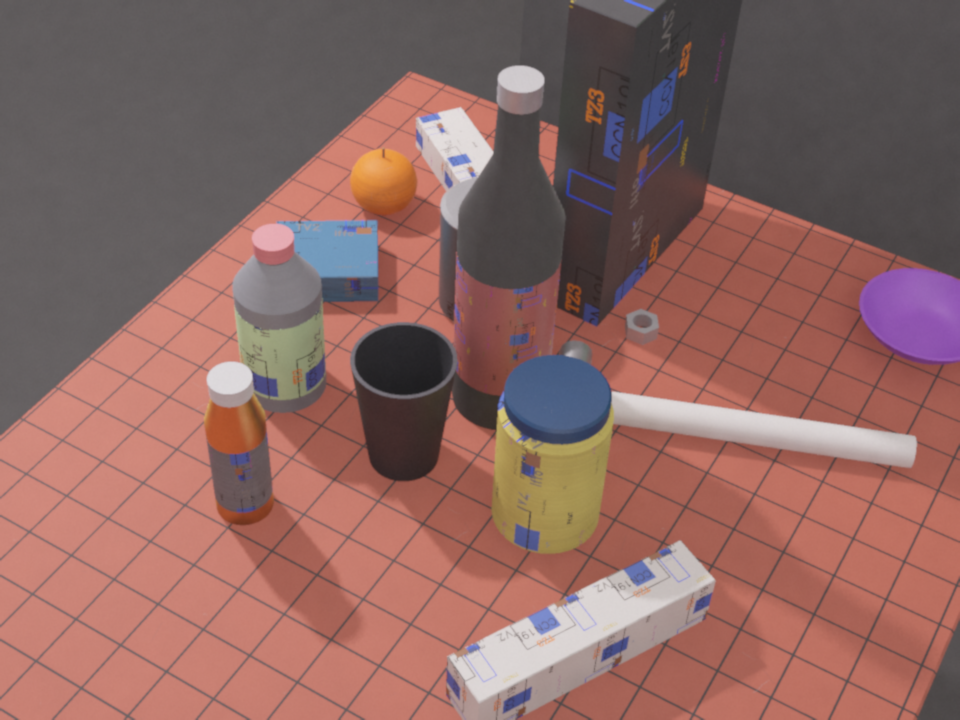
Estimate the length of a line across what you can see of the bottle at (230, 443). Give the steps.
True span ≈ 4.1 cm
Edges: (207, 446), (267, 440)
Span in pixels = √((267 - 207)² + (446 - 440)²) = 60 px
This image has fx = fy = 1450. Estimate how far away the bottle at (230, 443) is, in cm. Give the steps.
Distance from the camera = focal length × true span / span in pixels = 1450 × 4.1 / 60 = 99.1 cm
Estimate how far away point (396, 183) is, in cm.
127.1
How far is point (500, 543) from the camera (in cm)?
105.5
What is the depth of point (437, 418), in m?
1.05
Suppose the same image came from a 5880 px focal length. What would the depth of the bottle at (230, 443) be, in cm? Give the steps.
Distance from the camera = focal length × true span / span in pixels = 5880 × 4.1 / 60 = 401.8 cm
